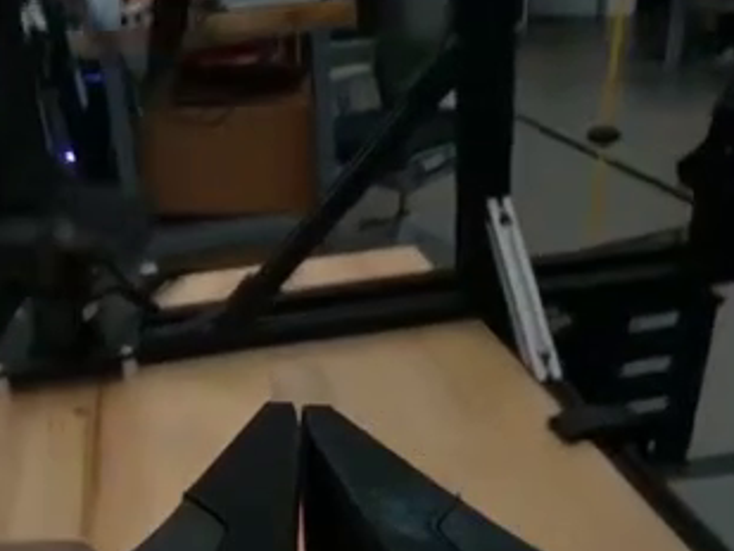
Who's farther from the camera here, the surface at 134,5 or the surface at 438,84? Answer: surface at 134,5
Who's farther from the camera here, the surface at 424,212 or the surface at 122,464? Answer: surface at 424,212
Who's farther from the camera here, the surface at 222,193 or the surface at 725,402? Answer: surface at 222,193
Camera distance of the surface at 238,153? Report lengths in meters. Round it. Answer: 2.3
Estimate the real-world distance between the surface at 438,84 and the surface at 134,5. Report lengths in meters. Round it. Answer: 1.8
